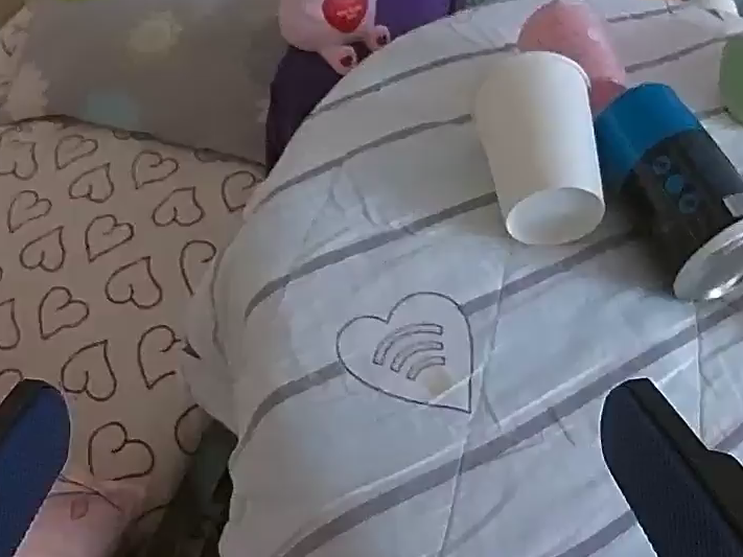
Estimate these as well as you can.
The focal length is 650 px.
[request] Which side of centre, right or left, is the only one the white cup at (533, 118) is present in?
1) left 2) right
[reply] 2) right
[request] Would shoving the white cup leftward bring it closer to the middle of the picture?
1) no 2) yes
[reply] 2) yes
